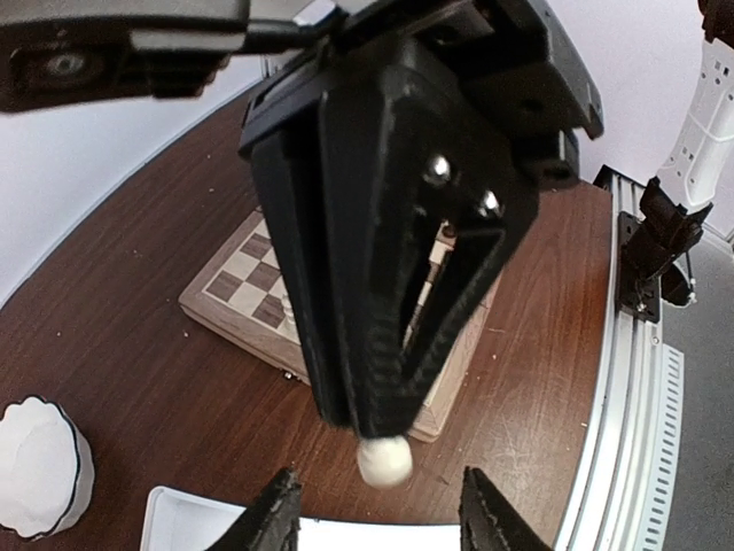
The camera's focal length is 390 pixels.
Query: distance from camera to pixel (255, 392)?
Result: Maybe 340 millimetres.
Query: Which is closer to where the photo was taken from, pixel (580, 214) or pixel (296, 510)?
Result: pixel (296, 510)
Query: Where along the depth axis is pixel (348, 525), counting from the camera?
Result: 270 millimetres or so.
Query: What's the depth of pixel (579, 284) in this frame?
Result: I'd say 440 millimetres.
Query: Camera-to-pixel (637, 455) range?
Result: About 313 millimetres.
